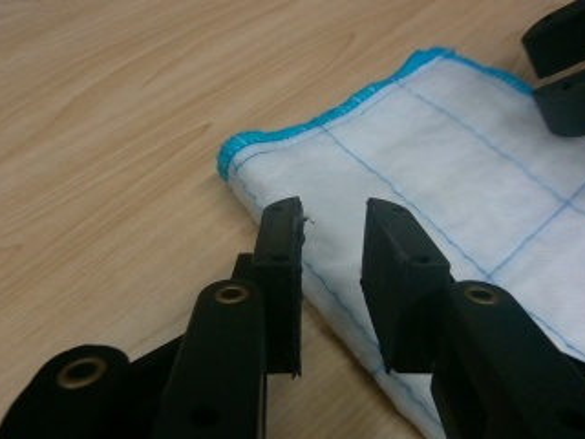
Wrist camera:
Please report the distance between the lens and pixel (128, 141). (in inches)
7.2
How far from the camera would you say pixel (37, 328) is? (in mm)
137
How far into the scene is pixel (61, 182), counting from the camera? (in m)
0.172
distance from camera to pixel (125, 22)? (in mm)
234
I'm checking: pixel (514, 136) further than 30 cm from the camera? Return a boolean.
False
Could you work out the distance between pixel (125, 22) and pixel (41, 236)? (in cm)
14.5
